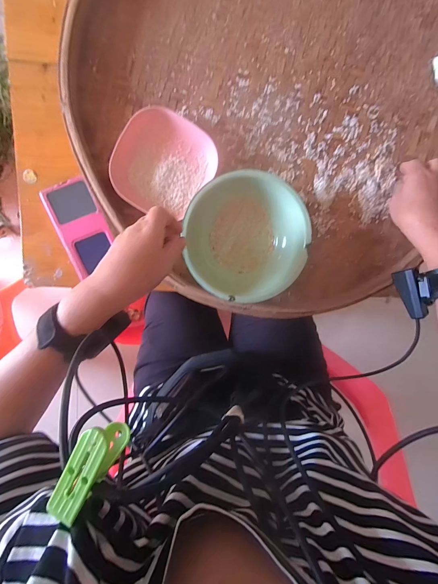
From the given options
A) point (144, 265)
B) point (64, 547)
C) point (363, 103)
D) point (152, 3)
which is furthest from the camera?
point (363, 103)

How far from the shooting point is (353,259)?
1.600 feet

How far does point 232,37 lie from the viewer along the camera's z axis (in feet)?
1.386

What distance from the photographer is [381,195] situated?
0.474 m

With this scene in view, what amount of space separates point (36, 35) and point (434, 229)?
0.611 metres

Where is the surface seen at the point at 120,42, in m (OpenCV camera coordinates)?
(-0.145, -0.368, 0.411)

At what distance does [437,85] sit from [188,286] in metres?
0.519

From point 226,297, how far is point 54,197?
1.007 feet

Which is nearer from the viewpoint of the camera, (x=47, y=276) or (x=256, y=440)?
(x=256, y=440)

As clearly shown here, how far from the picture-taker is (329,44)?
435 mm

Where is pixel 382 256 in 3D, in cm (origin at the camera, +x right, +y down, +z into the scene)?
(28.7, -6.3, 49.1)

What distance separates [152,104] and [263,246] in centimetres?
27.9

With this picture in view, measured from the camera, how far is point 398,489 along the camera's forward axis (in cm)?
52.3

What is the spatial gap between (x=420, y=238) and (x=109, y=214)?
427 mm

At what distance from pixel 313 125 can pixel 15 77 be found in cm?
45.6

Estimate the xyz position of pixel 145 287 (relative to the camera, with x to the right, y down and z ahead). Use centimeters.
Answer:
(-8.1, -0.5, 30.9)

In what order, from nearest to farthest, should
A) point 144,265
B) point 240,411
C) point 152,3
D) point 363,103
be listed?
point 240,411 → point 144,265 → point 152,3 → point 363,103

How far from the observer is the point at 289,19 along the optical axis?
0.426m

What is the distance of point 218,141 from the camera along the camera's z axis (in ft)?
1.450

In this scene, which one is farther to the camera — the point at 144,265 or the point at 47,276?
the point at 47,276

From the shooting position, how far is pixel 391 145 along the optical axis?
1.530 feet

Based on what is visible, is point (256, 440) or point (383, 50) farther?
point (383, 50)

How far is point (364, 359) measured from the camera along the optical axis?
1.279 meters
